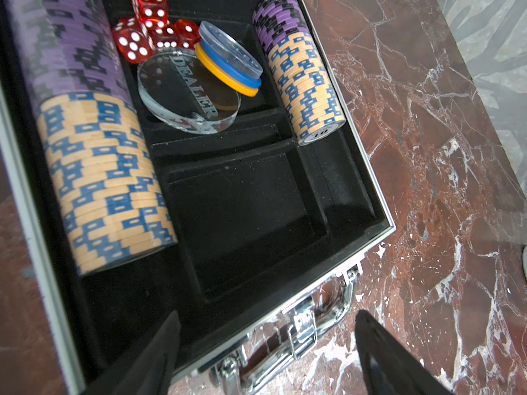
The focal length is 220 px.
How far away from the viewer does the chrome carry handle seen at x=306, y=328 sit?
13.7 cm.

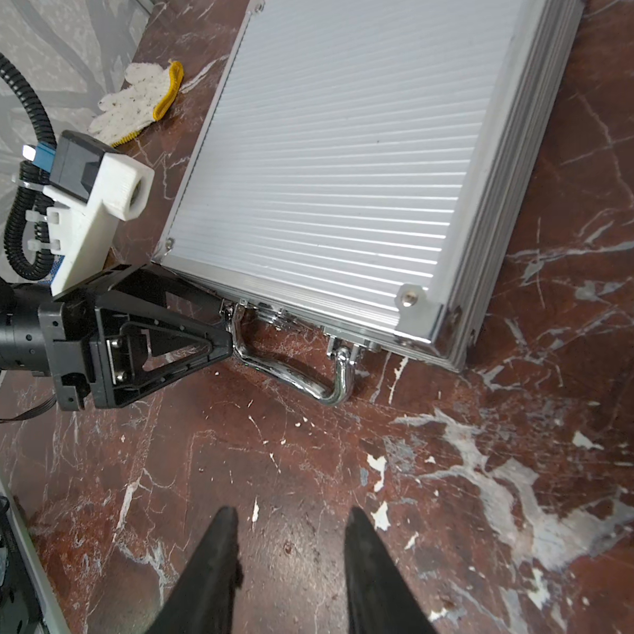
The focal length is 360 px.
How far away from the viewer does the chrome carry handle seen at x=345, y=352 sit?
19.0 cm.

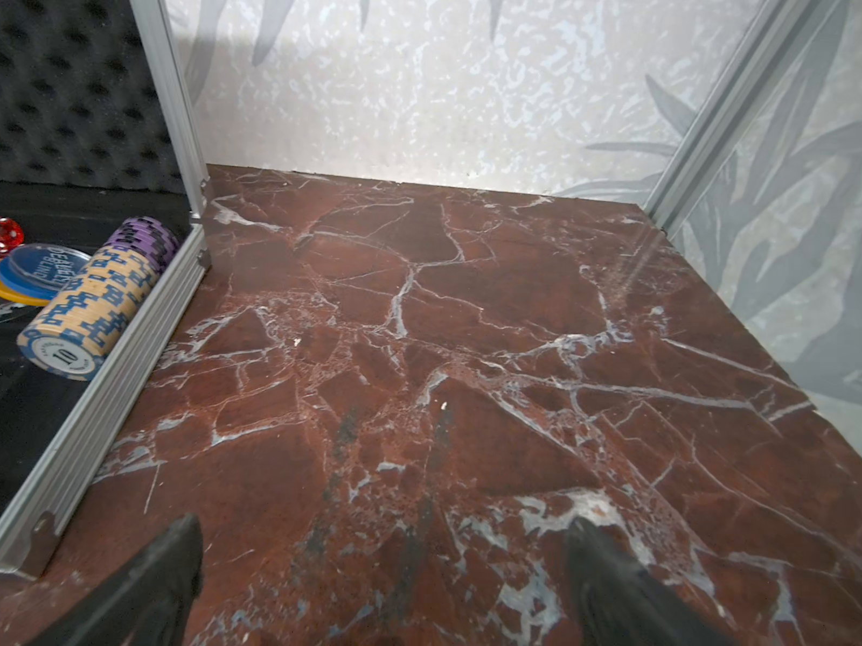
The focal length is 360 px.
How far away from the viewer does the case seen at x=31, y=113 sit?
23.6 cm.

